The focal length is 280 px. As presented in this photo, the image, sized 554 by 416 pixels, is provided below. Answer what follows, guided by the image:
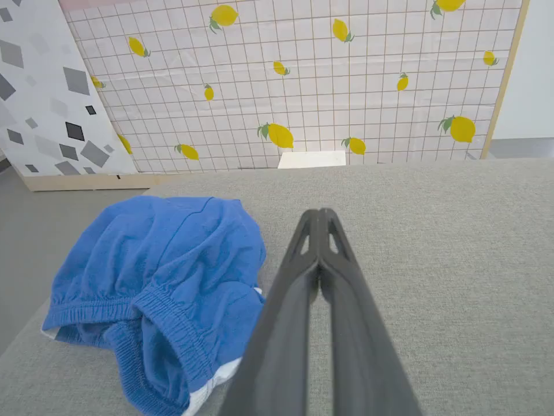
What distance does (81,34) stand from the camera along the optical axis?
82.9 centimetres

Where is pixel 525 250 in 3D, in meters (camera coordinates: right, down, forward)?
(0.241, 0.042, 0.247)

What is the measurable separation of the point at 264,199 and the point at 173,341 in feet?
0.767

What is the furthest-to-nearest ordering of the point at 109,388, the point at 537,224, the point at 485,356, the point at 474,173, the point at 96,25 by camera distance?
1. the point at 96,25
2. the point at 474,173
3. the point at 537,224
4. the point at 109,388
5. the point at 485,356

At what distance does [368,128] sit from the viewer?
86.6 cm

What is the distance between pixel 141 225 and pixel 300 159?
2.414ft

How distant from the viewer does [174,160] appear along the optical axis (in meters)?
1.064

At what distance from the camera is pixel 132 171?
1126mm

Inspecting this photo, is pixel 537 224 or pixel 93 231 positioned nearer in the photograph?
pixel 93 231

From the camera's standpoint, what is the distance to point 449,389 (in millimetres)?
179

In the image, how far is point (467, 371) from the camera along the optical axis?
18.4 centimetres

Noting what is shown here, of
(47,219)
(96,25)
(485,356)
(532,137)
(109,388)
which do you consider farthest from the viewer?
(47,219)

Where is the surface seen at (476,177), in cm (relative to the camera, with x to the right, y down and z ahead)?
(27.5, -4.3, 35.8)

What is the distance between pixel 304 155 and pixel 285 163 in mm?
78

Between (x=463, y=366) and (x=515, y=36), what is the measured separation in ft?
2.882

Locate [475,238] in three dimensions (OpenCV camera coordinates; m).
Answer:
(0.204, 0.032, 0.269)

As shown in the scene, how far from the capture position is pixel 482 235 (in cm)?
27.0

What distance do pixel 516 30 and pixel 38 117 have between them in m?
1.504

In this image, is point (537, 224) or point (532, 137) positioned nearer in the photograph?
point (537, 224)

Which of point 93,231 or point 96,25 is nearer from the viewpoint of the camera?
point 93,231

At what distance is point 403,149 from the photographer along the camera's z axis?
2.910 ft

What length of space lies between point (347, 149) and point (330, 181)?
56.5 centimetres

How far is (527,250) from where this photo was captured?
0.808 feet
